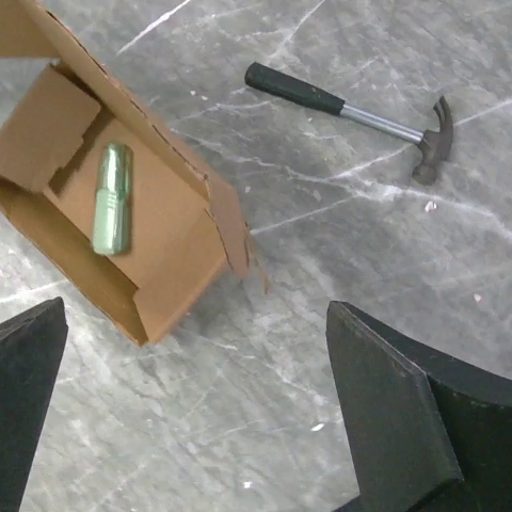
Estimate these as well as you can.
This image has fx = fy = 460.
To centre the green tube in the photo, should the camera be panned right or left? left
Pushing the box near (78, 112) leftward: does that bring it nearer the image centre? no
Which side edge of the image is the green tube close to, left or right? left
